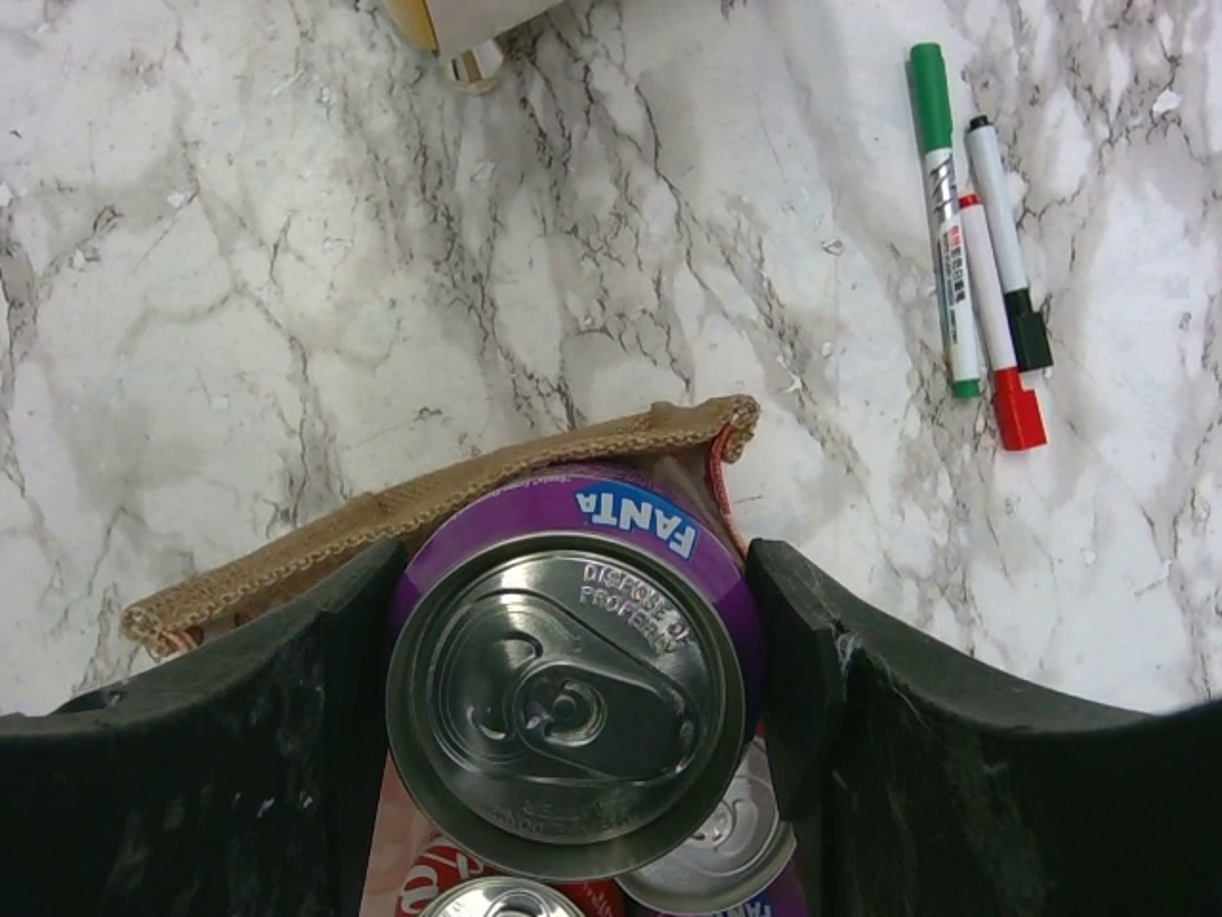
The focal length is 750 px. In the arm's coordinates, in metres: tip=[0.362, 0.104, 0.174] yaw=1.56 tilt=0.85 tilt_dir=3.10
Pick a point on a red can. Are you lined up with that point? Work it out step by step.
Red can: pixel (443, 868)
Where the gripper would land if lowered straight down: (580, 554)
Offset right in the image ≈ -0.036 m
Offset up in the image ≈ -0.092 m
Image right, in the arm's axes = (cos(yaw), sin(yaw)) = (cos(1.56), sin(1.56)) = (0.011, 1.000)
Image up, in the arm's axes = (-sin(yaw), cos(yaw)) = (-1.000, 0.011)
Move = offset right × image right + offset up × image up = -0.036 × (0.011, 1.000) + (-0.092) × (-1.000, 0.011) = (0.092, -0.037) m
Target = tip + move = (0.362, 0.104) + (0.092, -0.037) = (0.454, 0.067) m
Distance to move = √(0.092² + (-0.037)²) = 0.099 m
Lined up (within 0.02 m)? 0.099 ≥ 0.02, so no
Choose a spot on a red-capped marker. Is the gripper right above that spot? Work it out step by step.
Red-capped marker: pixel (1020, 425)
Where the gripper would land if lowered straight down: (580, 554)
Offset right in the image ≈ 0.179 m
Offset up in the image ≈ 0.027 m
Image right, in the arm's axes = (cos(yaw), sin(yaw)) = (cos(1.56), sin(1.56)) = (0.011, 1.000)
Image up, in the arm's axes = (-sin(yaw), cos(yaw)) = (-1.000, 0.011)
Move = offset right × image right + offset up × image up = 0.179 × (0.011, 1.000) + 0.027 × (-1.000, 0.011) = (-0.025, 0.179) m
Target = tip + move = (0.362, 0.104) + (-0.025, 0.179) = (0.337, 0.283) m
Distance to move = √((-0.025)² + 0.179²) = 0.181 m
Lined up (within 0.02 m)? 0.181 ≥ 0.02, so no
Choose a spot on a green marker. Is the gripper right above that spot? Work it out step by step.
Green marker: pixel (927, 67)
Where the gripper would land if lowered straight down: (580, 554)
Offset right in the image ≈ 0.140 m
Offset up in the image ≈ 0.169 m
Image right, in the arm's axes = (cos(yaw), sin(yaw)) = (cos(1.56), sin(1.56)) = (0.011, 1.000)
Image up, in the arm's axes = (-sin(yaw), cos(yaw)) = (-1.000, 0.011)
Move = offset right × image right + offset up × image up = 0.140 × (0.011, 1.000) + 0.169 × (-1.000, 0.011) = (-0.167, 0.142) m
Target = tip + move = (0.362, 0.104) + (-0.167, 0.142) = (0.195, 0.246) m
Distance to move = √((-0.167)² + 0.142²) = 0.219 m
Lined up (within 0.02 m)? 0.219 ≥ 0.02, so no
